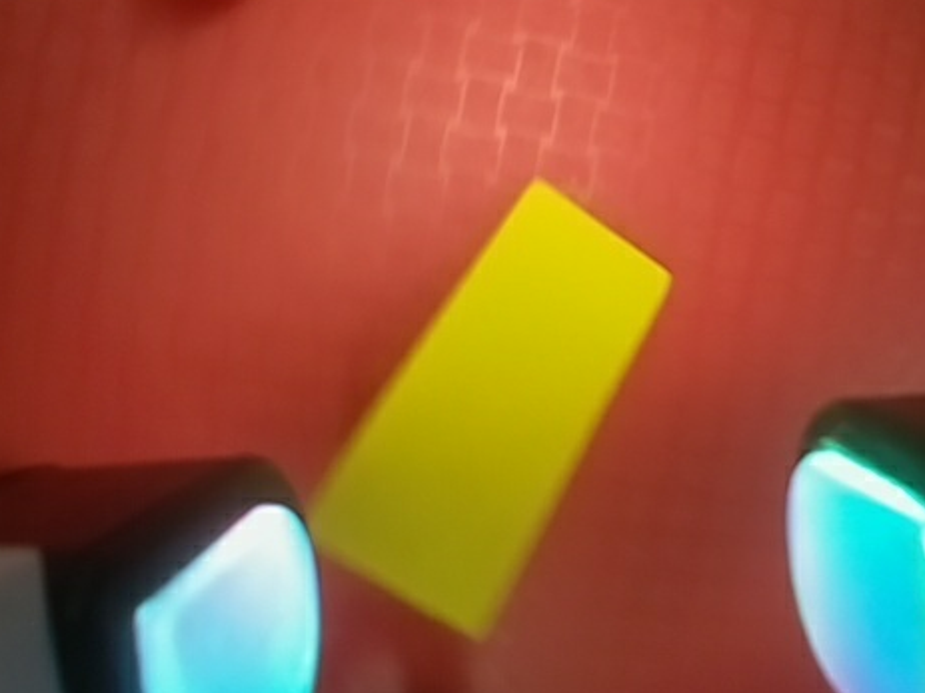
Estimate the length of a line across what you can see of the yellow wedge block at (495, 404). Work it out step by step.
Real size ≈ 3.0 cm
Endpoints: (410, 358), (582, 451)
Size in the image = √((582 − 410)² + (451 − 358)²) = 196 px
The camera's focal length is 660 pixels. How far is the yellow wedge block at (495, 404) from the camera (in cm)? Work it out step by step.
Distance from the camera = focal length × real size ÷ size in the image = 660 × 3.0 ÷ 196 = 10.1 cm
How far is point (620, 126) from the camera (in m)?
0.118
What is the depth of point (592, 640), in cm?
12.5
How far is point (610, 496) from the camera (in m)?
0.123
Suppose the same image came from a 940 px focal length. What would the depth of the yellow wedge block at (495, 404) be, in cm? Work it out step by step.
Distance from the camera = focal length × real size ÷ size in the image = 940 × 3.0 ÷ 196 = 14.4 cm
